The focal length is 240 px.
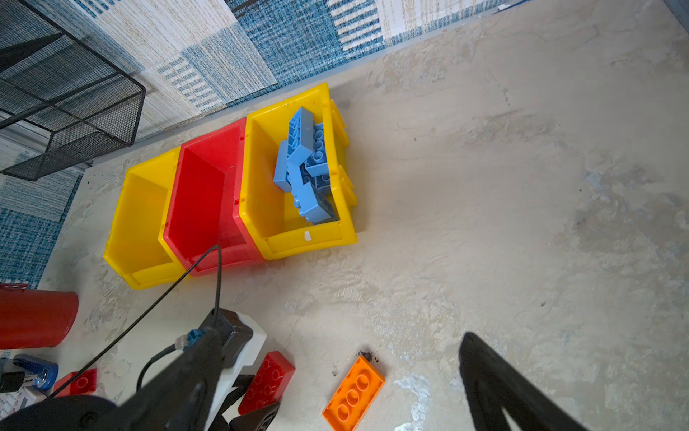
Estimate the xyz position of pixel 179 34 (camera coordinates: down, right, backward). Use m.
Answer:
(-0.278, -0.268, -0.402)

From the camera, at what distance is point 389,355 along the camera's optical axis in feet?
0.82

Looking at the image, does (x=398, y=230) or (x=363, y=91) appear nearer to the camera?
(x=398, y=230)

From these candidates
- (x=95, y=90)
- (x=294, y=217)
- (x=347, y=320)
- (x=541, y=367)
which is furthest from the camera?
(x=95, y=90)

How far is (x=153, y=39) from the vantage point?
1.344ft

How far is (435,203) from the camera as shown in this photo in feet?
0.93

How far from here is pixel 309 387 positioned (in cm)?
26.8

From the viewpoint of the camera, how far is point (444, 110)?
31.9 centimetres

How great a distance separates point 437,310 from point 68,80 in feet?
2.39

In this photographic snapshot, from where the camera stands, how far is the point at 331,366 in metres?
0.27

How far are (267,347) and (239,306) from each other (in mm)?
69

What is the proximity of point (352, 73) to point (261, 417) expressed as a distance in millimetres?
446

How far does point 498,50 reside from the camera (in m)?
0.32

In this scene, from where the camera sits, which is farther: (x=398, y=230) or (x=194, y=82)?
(x=194, y=82)

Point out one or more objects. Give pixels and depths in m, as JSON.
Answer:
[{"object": "empty red bin", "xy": [203, 194], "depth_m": 0.376}]

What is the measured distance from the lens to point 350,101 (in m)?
0.38

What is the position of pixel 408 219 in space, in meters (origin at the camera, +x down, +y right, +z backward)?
(0.007, 0.082, -0.290)

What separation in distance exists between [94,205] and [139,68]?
0.33 meters
